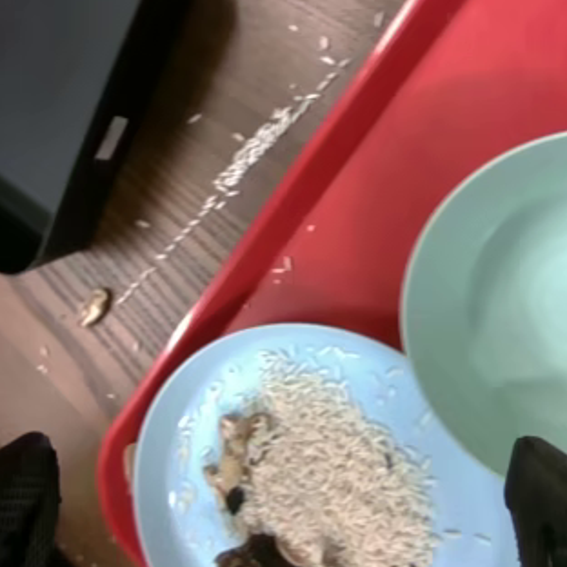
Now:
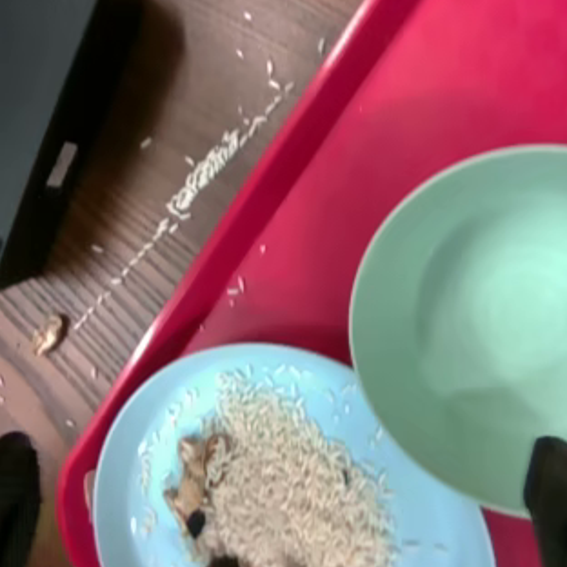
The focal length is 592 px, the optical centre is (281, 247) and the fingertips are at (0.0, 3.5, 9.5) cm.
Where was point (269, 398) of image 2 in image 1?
[313, 379]
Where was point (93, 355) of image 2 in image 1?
[136, 329]
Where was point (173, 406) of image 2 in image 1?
[215, 383]
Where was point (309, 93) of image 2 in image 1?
[364, 71]
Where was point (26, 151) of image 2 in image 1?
[76, 125]
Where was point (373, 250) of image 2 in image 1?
[428, 233]
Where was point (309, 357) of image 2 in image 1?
[355, 339]
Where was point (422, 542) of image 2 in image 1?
[464, 531]
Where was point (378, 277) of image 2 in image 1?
[432, 260]
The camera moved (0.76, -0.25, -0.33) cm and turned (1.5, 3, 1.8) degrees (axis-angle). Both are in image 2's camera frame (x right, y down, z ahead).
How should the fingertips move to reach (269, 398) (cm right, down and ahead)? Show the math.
In image 1: (313, 379)
Lens distortion: small
Corrected for the turn = (313, 379) rotated by (-1.5, -3, -1.8) degrees = (286, 395)
Shift in x = 286 - 269 = 17 px
Pixels from centre = 286 - 281 = 5 px
Depth = (focal length * move right - pixels from centre * move ahead) / shift = (592 * 0.76 - 5 * (-0.33)) / 17 = (449.92 - (-1.65)) / 17 = 451.57 / 17 = 26.6 cm
Right of the camera = (x - centre x) * depth / focal length = (269 - 281) * 26.6 / 592 = -0.5 cm
Down from the camera = (y - centre y) * depth / focal length = (398 - 247) * 26.6 / 592 = 6.8 cm
Offset = (right, down, depth) - fingertips = (-0.5, 6.8, 26.6) - (0.0, 3.5, 9.5) = (-0.5, 3.3, 17.1) cm
Is that point where the fingertips would close? no
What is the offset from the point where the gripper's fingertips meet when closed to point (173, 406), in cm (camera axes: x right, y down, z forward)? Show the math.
In image 1: (215, 383)
Lens distortion: small
Corrected for the turn = (215, 383) rotated by (-1.5, -3, -1.8) degrees = (188, 403)
Shift in x = 188 - 173 = 15 px
Pixels from centre = 188 - 281 = -93 px
Depth = (focal length * move right - pixels from centre * move ahead) / shift = (592 * 0.76 - (-93) * (-0.33)) / 15 = (449.92 - 30.69) / 15 = 419.23 / 15 = 27.9 cm
Right of the camera = (x - centre x) * depth / focal length = (173 - 281) * 27.9 / 592 = -5.1 cm
Down from the camera = (y - centre y) * depth / focal length = (406 - 247) * 27.9 / 592 = 7.5 cm
Offset = (right, down, depth) - fingertips = (-5.1, 7.5, 27.9) - (0.0, 3.5, 9.5) = (-5.1, 4.0, 18.4) cm
Is that point where the fingertips would close? no
